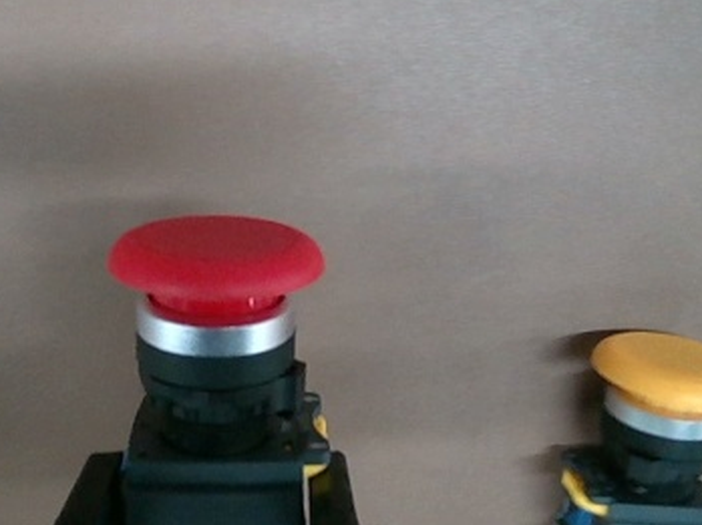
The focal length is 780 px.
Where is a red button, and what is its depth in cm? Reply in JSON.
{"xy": [218, 266], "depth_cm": 13.6}
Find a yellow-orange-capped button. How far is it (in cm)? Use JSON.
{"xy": [674, 377], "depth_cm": 20.0}
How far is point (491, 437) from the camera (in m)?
0.230
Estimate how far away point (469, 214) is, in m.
0.218
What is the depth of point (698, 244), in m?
0.220
